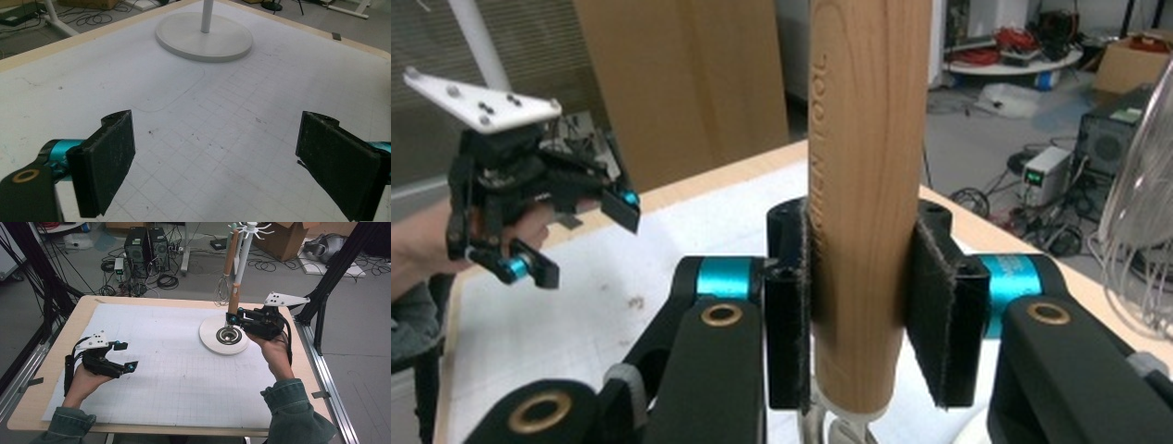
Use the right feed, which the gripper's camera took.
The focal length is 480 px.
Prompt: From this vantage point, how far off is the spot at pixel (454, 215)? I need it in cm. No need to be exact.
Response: 35 cm

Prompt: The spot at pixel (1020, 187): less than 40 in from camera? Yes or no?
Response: No

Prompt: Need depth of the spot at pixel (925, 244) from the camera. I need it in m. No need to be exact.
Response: 0.09 m

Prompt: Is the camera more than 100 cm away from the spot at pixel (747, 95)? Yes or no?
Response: Yes

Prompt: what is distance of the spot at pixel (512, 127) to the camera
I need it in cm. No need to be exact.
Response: 36 cm

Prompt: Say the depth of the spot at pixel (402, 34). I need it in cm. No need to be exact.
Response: 212 cm

